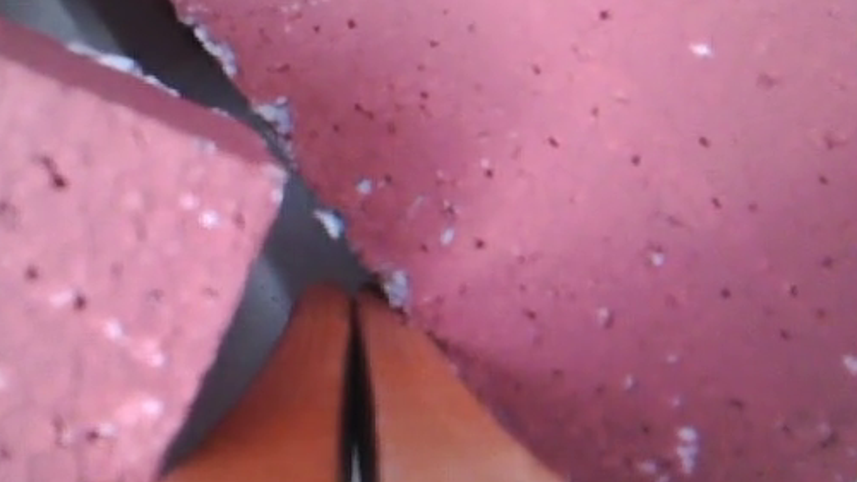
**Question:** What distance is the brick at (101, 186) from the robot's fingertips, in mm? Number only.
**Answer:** 62

